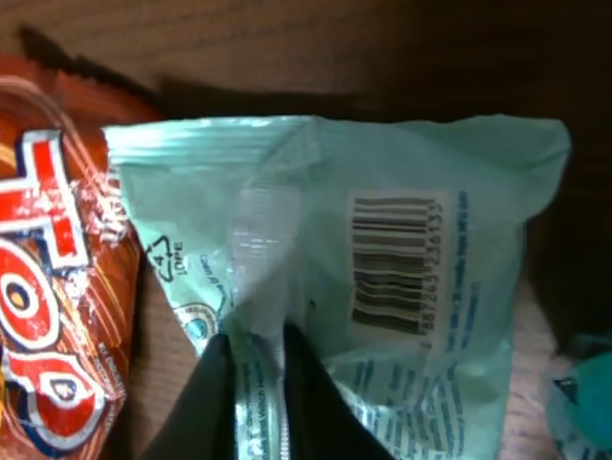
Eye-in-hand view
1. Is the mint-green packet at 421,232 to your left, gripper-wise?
no
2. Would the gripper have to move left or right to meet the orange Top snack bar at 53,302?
left
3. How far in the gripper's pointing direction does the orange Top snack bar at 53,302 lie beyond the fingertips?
0.021 m
